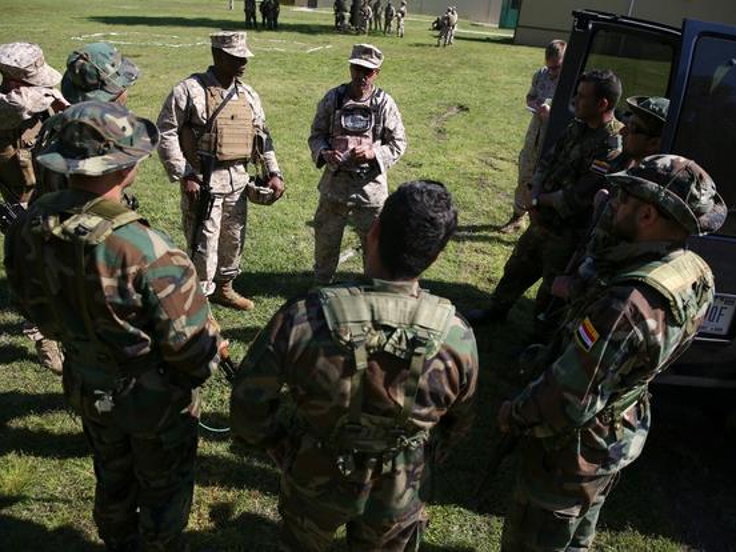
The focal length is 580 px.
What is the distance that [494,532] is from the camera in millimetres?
3124

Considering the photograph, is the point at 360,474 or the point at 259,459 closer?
the point at 360,474

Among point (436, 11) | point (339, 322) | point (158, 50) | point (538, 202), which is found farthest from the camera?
point (436, 11)

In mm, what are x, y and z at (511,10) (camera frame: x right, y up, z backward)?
(9642, 17890, -38781)

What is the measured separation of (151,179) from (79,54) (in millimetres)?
4474

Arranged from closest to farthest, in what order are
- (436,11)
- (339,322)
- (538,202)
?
(339,322)
(538,202)
(436,11)

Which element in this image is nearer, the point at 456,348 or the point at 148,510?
the point at 456,348

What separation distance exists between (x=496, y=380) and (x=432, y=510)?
1383mm

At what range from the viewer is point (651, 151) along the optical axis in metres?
3.30

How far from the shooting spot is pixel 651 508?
331 centimetres

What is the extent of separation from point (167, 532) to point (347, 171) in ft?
9.47

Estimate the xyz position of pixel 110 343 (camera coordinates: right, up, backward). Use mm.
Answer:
(-964, -252, -2160)

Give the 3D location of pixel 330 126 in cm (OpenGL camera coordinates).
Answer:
(-30, 117, -452)

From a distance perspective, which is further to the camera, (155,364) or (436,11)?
(436,11)

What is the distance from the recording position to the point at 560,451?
2.28m

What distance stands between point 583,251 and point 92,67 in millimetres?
2950

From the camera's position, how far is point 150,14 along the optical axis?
88.8 feet

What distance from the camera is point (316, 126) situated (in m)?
4.55

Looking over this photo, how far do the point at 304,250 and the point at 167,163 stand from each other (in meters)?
2.17

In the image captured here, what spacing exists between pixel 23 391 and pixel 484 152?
25.8 feet

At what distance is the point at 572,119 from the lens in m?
4.33

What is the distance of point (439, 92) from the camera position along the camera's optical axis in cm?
1422

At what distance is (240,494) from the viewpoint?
10.5 feet
